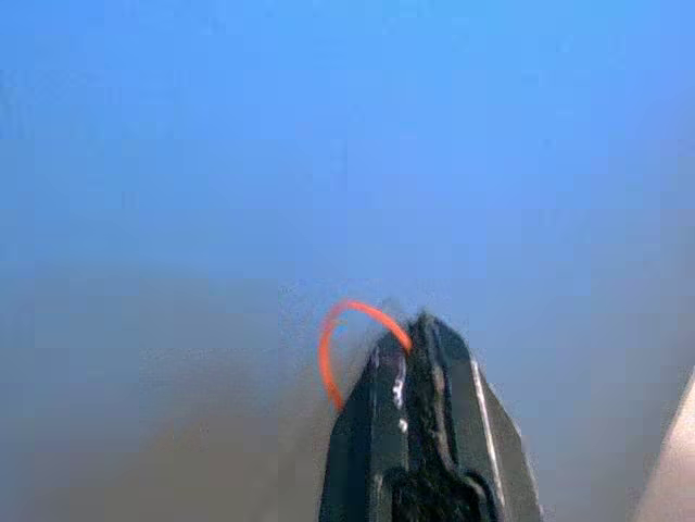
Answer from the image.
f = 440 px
Pixel <227, 32> has a depth from the camera of 91mm.
Relative to the camera, pixel <40, 99> sits at a depth of 81mm.
Relative to the camera, pixel <243, 54> sits at a depth of 94mm.
The range from the camera to pixel <303, 202> is 111mm.
As for pixel <81, 125> and pixel <227, 258>, the farther away is pixel <227, 258>.
As far as I can tell, pixel <308, 103> is 104mm from the camera.
distance from pixel <243, 54> to pixel <303, 202> is roughly 36mm
